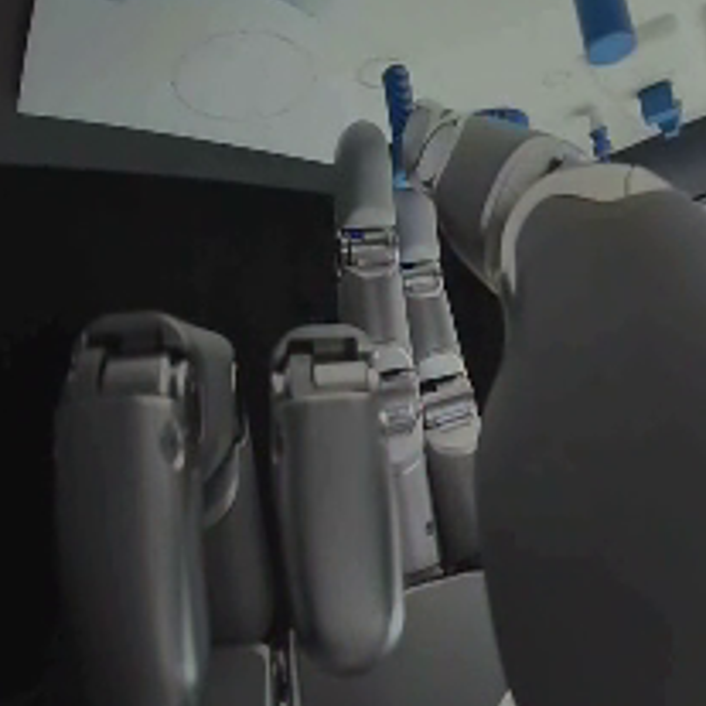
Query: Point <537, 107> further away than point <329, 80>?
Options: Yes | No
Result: Yes
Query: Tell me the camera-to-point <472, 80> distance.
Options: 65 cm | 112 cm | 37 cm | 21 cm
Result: 21 cm
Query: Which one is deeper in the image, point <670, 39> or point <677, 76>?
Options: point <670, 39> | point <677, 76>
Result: point <677, 76>
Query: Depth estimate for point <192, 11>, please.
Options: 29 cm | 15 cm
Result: 15 cm
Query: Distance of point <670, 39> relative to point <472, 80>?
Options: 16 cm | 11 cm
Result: 11 cm
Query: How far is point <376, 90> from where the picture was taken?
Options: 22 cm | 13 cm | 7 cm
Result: 22 cm
